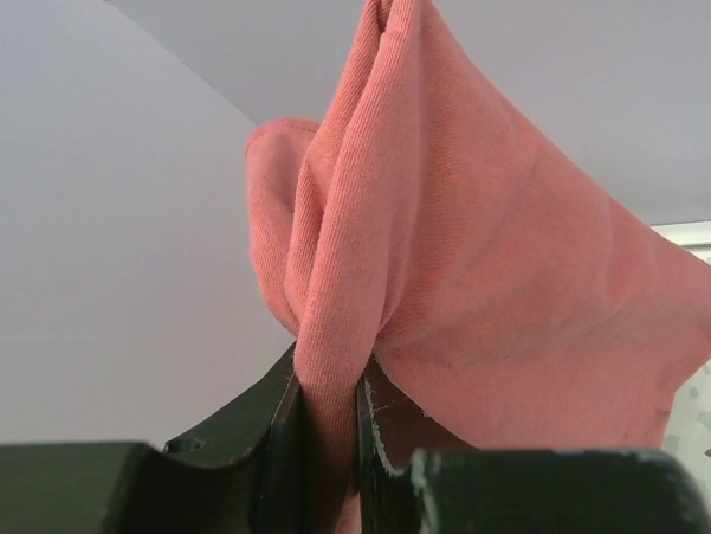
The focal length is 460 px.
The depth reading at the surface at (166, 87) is 40.0 cm.
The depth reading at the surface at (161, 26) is 37.6 cm.
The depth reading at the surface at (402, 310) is 13.2 cm.
